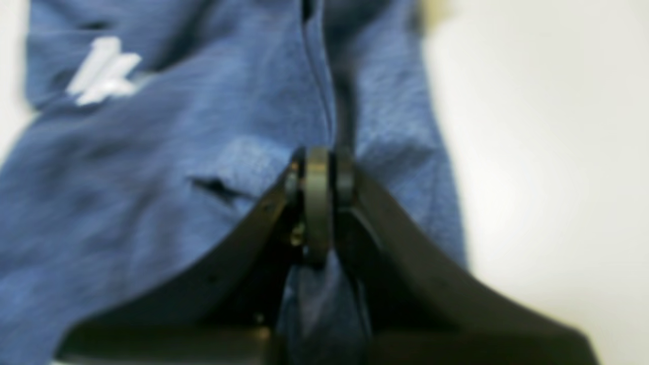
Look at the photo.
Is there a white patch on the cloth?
Yes, towards the upper left.
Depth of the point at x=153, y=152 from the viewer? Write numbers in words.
fifteen centimetres
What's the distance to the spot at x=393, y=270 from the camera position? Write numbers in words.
six centimetres
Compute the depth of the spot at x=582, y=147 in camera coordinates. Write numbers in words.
fourteen centimetres
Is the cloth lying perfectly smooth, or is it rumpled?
It is rumpled, with folds and creases.
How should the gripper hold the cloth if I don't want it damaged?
Pinch it gently and avoid tugging hard.
